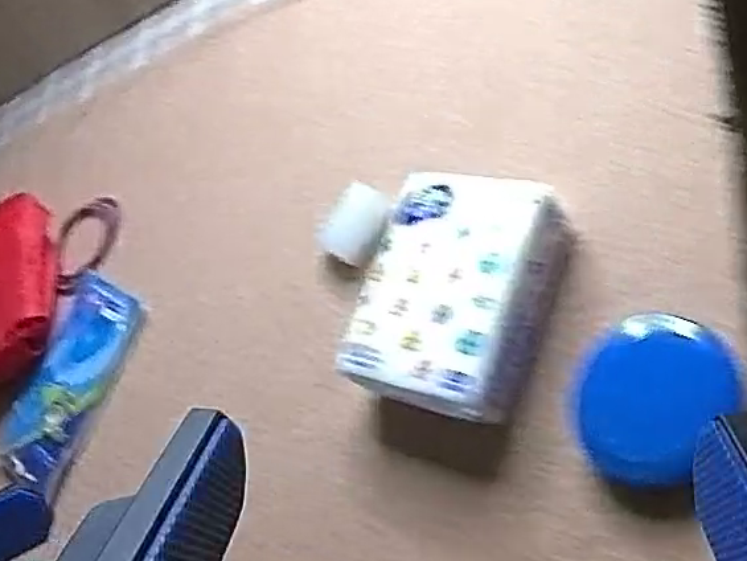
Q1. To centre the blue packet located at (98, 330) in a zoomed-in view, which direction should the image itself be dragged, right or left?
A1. right

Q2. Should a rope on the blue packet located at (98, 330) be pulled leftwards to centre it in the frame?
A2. no

